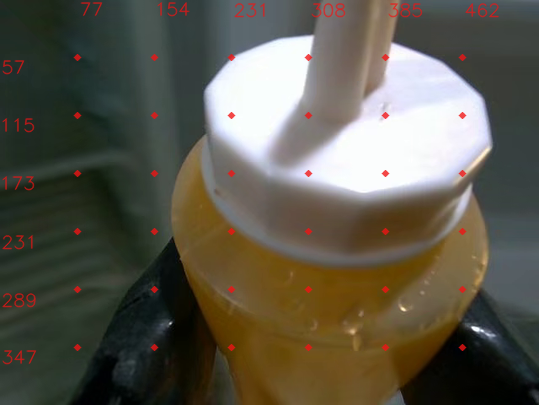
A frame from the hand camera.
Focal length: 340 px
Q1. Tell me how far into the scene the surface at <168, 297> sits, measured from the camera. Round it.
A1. around 6 cm

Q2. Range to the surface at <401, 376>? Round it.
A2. around 6 cm

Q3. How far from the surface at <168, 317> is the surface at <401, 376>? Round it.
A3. around 4 cm

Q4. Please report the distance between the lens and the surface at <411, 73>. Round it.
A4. around 6 cm

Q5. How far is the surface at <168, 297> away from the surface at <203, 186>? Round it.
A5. around 2 cm

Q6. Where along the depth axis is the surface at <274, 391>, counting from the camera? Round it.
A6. around 7 cm

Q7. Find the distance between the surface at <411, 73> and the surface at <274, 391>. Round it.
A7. around 7 cm

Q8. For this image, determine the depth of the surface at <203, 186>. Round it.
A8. around 6 cm

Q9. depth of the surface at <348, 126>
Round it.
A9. around 6 cm

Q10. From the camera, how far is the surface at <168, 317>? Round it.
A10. around 6 cm

